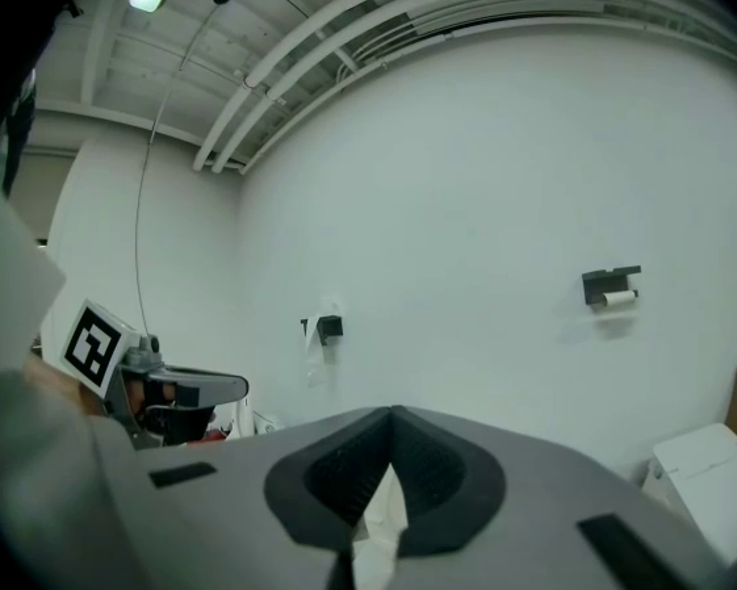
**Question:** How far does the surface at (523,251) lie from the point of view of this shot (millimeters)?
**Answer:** approximately 535mm

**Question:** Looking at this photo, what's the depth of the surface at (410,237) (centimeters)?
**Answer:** approximately 75.7cm

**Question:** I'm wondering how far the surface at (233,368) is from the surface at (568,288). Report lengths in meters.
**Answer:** approximately 2.095m

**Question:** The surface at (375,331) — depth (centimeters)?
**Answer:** approximately 83.8cm

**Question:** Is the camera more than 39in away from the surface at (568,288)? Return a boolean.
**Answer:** false

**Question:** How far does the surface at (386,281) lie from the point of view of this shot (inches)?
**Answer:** approximately 32.0in

